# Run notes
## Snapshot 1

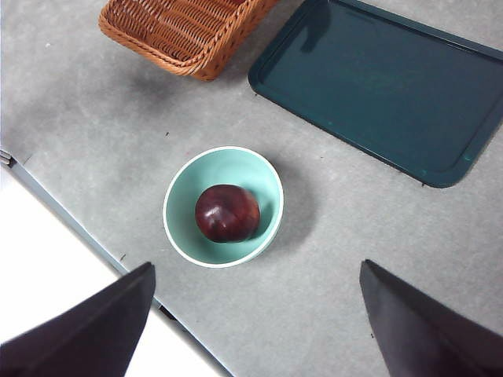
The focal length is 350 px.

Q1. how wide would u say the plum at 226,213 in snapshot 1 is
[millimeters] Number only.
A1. 64

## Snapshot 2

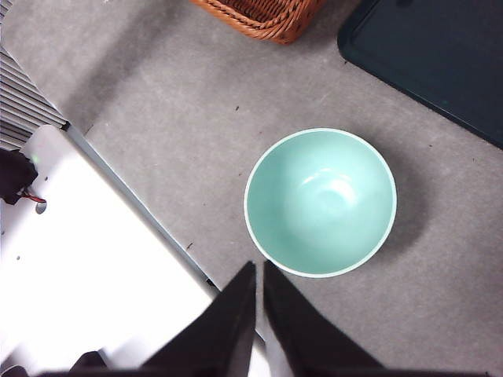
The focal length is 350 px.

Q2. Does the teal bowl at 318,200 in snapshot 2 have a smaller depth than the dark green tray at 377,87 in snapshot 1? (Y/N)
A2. Y.

